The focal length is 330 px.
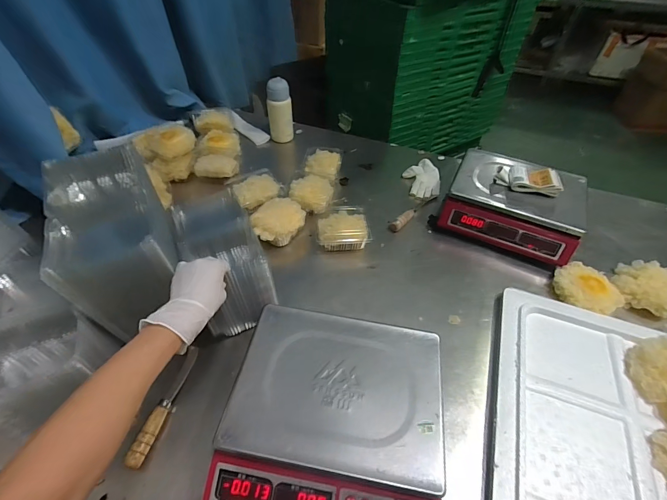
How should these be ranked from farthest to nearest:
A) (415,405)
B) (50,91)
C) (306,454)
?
(50,91)
(415,405)
(306,454)

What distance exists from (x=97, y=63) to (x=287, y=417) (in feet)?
3.43

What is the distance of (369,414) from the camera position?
45.9 cm

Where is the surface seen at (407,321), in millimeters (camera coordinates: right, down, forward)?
(149, 145, 674)

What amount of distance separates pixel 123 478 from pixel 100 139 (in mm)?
924

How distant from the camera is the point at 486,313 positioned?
67.7 cm

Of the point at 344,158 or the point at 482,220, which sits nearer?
the point at 482,220

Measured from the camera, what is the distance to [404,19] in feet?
2.84

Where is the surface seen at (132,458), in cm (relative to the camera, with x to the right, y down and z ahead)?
(-29.2, 30.3, 48.5)

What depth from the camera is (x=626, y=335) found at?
61.1 centimetres

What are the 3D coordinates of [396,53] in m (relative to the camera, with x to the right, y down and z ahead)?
(0.178, -0.554, 0.939)

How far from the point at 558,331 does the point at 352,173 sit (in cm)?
64.4

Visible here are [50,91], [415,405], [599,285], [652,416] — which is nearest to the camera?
[415,405]

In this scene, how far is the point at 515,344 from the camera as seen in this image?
610mm

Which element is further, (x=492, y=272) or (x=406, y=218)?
(x=406, y=218)

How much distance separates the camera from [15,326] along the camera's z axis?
1.535 feet

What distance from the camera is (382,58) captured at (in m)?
1.02

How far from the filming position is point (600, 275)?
713 mm

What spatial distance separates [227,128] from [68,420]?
37.69 inches

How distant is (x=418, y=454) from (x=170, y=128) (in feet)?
3.21

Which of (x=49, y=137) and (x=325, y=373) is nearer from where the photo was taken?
(x=325, y=373)

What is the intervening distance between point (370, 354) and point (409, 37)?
83.4cm

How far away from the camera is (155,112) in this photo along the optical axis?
3.593ft
